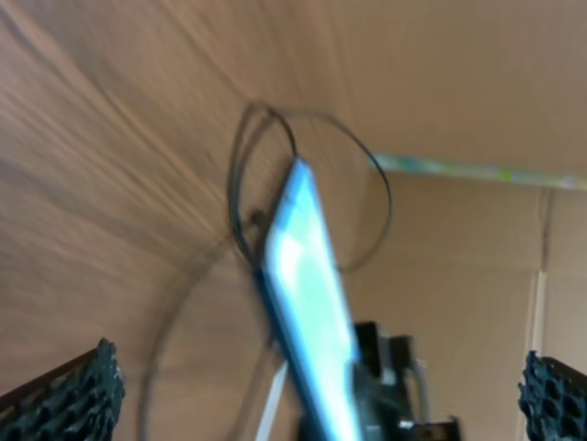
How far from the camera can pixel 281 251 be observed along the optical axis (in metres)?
0.134

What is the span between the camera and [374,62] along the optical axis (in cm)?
76.7

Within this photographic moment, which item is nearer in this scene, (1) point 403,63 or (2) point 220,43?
(2) point 220,43

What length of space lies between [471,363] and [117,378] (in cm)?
96.0

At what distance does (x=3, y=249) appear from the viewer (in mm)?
237

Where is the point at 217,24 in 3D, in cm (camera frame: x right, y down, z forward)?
(-6.8, -17.8, 39.1)

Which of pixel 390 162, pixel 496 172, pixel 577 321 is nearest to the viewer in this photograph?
pixel 577 321

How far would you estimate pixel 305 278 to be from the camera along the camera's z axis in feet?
0.493

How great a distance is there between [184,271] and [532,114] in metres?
0.723

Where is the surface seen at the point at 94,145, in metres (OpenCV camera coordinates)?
(-0.127, -0.048, 0.283)

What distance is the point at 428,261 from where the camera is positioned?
1.009 m

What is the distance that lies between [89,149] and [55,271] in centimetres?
7.8

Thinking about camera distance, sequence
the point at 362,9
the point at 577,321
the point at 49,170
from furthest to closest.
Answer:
the point at 577,321, the point at 362,9, the point at 49,170

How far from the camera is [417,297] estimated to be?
0.989 metres

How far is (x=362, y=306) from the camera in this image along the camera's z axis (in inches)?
40.15

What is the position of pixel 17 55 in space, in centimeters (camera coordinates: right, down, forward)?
(-14.3, -8.6, 23.1)

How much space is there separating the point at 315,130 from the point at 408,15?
0.228m

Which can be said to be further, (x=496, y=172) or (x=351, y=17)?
(x=496, y=172)

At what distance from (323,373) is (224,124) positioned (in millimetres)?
320

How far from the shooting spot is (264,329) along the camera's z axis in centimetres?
58.9

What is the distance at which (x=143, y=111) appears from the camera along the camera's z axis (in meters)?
0.320

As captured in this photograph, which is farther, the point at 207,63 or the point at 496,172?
the point at 496,172

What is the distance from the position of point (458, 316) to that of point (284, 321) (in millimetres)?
917
